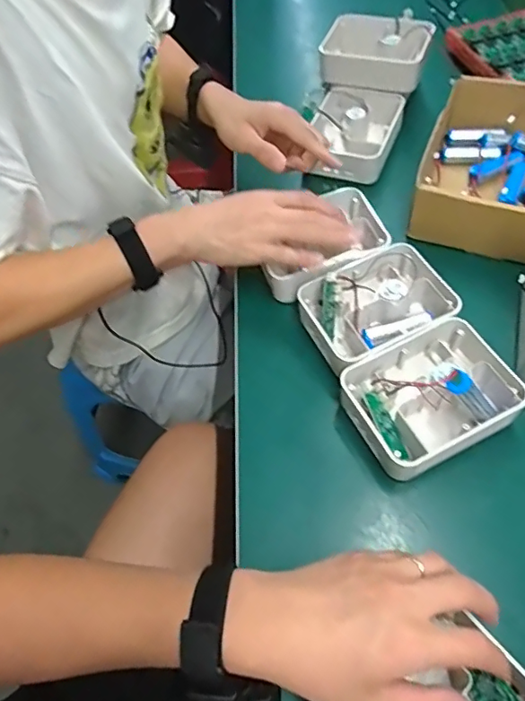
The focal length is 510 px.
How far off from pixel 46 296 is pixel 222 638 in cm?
32.3

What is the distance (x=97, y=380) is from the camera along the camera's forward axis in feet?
2.423

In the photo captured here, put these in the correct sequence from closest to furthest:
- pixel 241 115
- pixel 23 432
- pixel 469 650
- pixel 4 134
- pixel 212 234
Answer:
1. pixel 469 650
2. pixel 4 134
3. pixel 212 234
4. pixel 241 115
5. pixel 23 432

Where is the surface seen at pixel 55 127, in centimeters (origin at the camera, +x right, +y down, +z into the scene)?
(-17.9, -19.3, 43.5)

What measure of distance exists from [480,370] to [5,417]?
117.5 cm

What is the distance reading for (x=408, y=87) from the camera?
64.0 centimetres

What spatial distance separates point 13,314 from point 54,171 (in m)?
0.140

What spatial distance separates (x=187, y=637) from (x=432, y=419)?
0.872ft

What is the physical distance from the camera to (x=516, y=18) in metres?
0.707

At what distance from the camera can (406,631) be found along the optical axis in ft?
0.920

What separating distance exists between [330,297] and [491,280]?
17.4 centimetres

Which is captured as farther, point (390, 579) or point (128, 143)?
point (128, 143)

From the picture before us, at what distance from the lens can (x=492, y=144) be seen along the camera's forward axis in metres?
0.603

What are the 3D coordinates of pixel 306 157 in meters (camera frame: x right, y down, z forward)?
(0.048, -0.210, 0.550)

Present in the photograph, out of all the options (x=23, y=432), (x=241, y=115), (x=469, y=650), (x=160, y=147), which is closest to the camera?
(x=469, y=650)

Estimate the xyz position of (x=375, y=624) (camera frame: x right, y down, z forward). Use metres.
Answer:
(0.063, 0.152, 0.283)

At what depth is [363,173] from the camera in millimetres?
605

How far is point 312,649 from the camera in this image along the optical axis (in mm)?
285

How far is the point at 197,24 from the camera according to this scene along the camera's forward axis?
1.188 meters

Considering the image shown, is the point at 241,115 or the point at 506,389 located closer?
the point at 506,389

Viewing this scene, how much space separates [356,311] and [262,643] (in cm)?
28.7

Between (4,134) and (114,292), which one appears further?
(114,292)

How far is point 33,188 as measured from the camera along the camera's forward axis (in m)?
0.441
